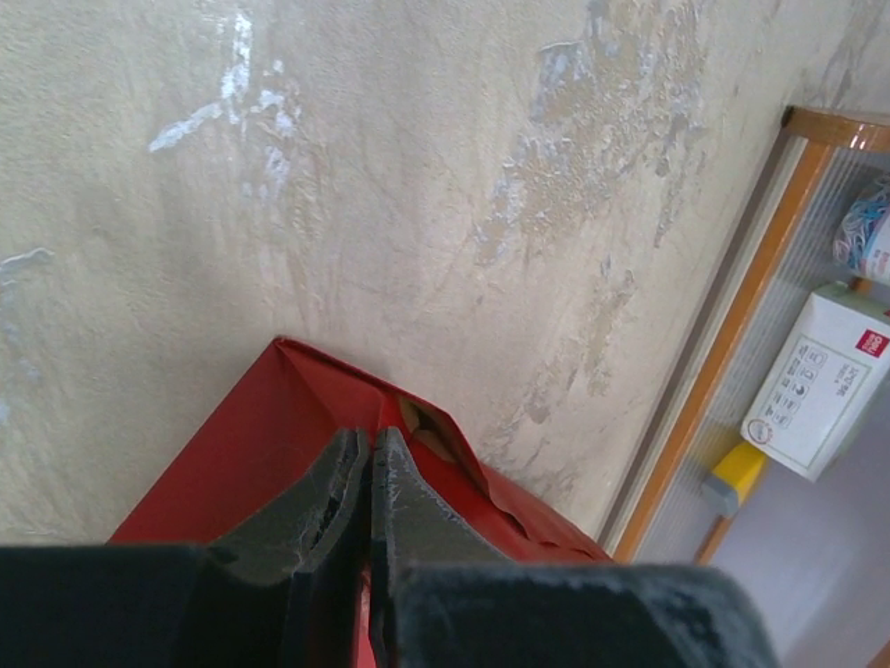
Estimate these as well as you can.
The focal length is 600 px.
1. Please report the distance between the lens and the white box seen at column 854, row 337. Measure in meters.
0.343 m.
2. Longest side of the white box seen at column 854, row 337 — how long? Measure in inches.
4.5 in.
